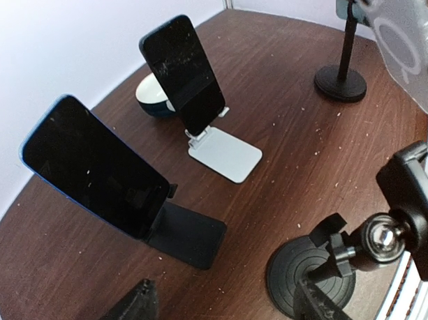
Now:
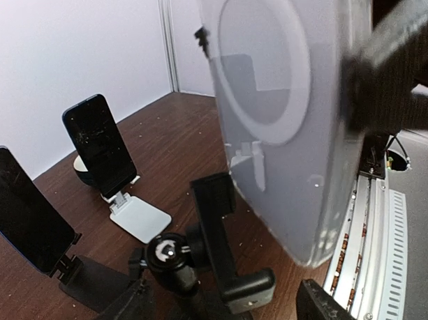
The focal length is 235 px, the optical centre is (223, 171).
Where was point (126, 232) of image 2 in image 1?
[210, 169]
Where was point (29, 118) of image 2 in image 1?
[71, 51]
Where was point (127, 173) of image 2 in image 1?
[216, 105]
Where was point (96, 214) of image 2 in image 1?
[170, 149]
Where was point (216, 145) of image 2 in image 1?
[293, 69]
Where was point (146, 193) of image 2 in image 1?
[226, 123]
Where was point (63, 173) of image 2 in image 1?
[119, 104]
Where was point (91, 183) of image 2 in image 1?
[159, 115]
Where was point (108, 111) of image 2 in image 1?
[194, 35]
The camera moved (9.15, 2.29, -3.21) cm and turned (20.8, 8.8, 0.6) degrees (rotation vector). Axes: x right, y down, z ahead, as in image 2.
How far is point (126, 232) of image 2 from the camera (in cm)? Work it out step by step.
In image 1: (210, 169)
Lens distortion: too large to triangulate
Depth by eye ≈ 36.9 cm
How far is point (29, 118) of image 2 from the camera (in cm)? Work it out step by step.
In image 1: (71, 51)
Lens distortion: too large to triangulate
Depth by eye ≈ 47.9 cm
